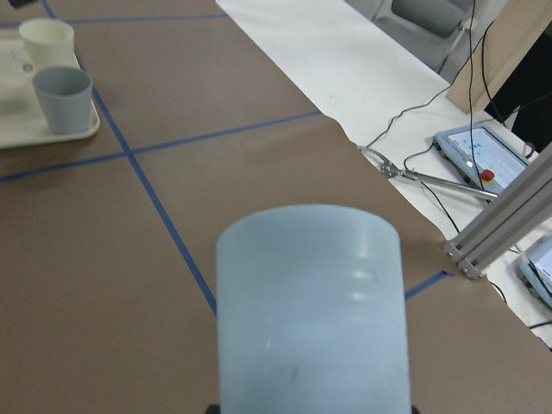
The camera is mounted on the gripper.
Operator: Distance of the spot at pixel (247, 90) from the lens?
Robot: 751 mm
Operator: Is the spot at pixel (310, 146) farther from the camera than the spot at pixel (310, 386), or is it the other way around?
Robot: the spot at pixel (310, 146)
Operator: I need to know if the spot at pixel (183, 28) is closer than 1800 mm to the camera.
Robot: yes
Operator: Is the separation between the spot at pixel (193, 195) and the camera under 300 mm?
Robot: no
